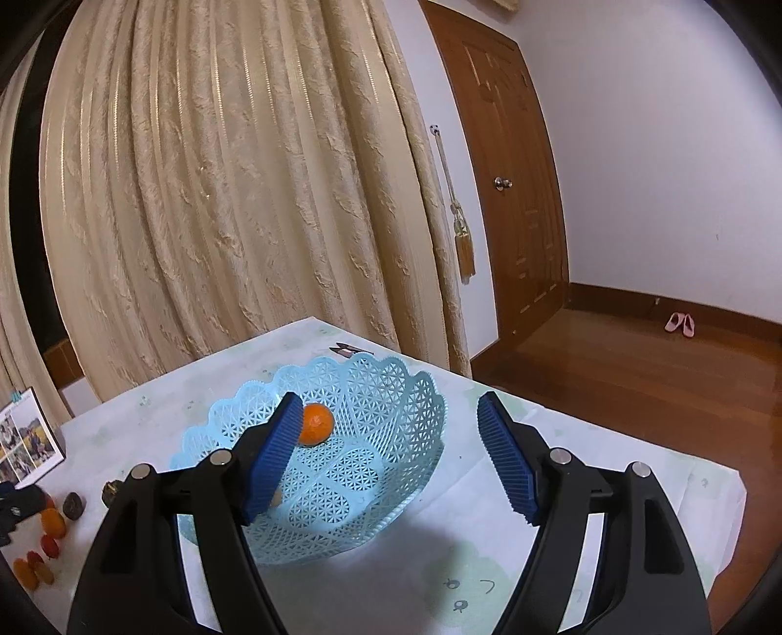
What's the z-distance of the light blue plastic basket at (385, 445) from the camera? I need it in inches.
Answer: 9.0 inches.
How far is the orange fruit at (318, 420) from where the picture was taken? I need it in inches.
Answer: 9.4 inches.
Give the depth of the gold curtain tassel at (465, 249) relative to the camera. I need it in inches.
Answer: 48.4 inches.
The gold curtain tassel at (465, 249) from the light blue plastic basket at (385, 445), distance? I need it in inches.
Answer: 44.4 inches.
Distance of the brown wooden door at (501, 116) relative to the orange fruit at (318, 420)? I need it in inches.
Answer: 71.5 inches.
